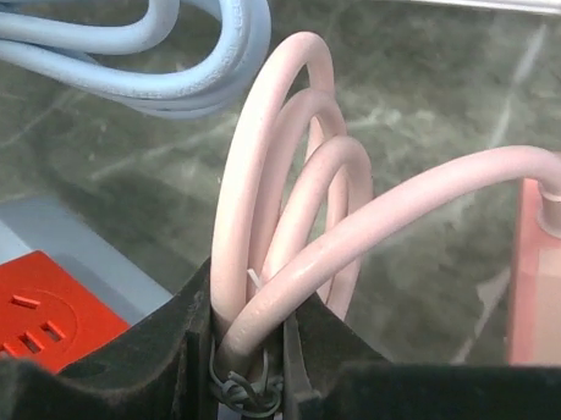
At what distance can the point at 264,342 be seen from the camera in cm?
10.7

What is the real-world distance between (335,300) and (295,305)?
0.238 feet

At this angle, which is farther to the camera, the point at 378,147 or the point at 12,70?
the point at 12,70

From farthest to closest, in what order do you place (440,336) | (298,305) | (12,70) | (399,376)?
1. (12,70)
2. (440,336)
3. (298,305)
4. (399,376)

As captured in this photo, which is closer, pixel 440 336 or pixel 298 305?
pixel 298 305

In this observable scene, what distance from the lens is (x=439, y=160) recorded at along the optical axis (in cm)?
24.3

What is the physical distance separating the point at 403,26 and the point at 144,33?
0.494 ft

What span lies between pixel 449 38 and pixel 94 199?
0.189m

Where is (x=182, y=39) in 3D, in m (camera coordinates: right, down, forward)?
(-0.050, -0.086, 0.266)

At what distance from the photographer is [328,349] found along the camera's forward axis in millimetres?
83

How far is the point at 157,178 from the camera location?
26.1 centimetres

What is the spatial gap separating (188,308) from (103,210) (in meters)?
0.176

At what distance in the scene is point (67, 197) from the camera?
266 millimetres

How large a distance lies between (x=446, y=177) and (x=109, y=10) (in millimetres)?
204

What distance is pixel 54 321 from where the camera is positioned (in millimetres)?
149

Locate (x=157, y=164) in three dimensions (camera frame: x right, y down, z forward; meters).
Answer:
(-0.061, -0.023, 0.261)

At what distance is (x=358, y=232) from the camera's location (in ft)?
0.330

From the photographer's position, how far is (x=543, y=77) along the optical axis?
24.1 centimetres

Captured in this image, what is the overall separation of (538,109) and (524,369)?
0.236m

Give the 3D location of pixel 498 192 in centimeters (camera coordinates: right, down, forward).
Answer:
(9.7, -0.8, 23.9)

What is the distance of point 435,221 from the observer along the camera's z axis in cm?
24.1

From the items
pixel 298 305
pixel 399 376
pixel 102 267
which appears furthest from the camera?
pixel 102 267
